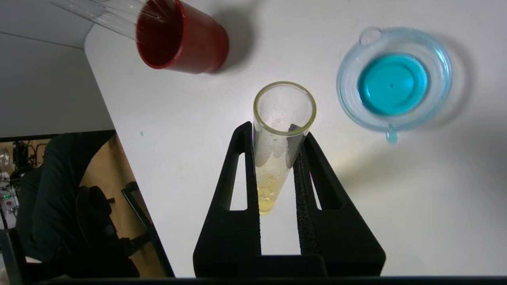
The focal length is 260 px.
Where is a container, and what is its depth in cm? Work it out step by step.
Pixel: (442, 67)
Endpoints: (346, 54), (443, 105)
Apparent span = √((443 − 346)² + (105 − 54)²) = 110 px
Physical span ≈ 10.2 cm
Distance = focal length × physical span ÷ apparent span = 260 × 10.2 ÷ 110 = 24.1 cm
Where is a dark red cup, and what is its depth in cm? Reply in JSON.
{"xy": [190, 36], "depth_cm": 27.2}
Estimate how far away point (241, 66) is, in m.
0.34
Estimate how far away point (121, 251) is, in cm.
104.9
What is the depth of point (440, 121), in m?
0.24
